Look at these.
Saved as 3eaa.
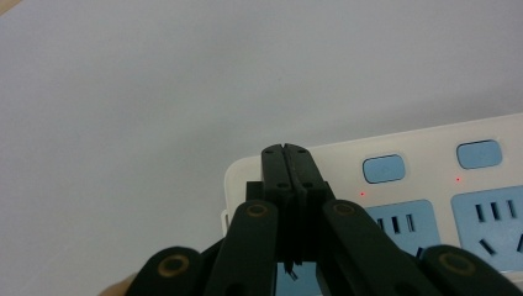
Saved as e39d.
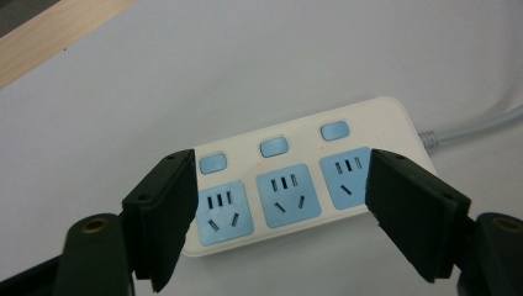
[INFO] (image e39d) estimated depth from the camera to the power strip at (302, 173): 0.170 metres.
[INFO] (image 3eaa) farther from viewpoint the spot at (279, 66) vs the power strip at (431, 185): The spot at (279, 66).
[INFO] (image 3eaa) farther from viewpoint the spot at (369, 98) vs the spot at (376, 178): The spot at (369, 98).
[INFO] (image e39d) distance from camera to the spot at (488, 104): 0.210 metres.
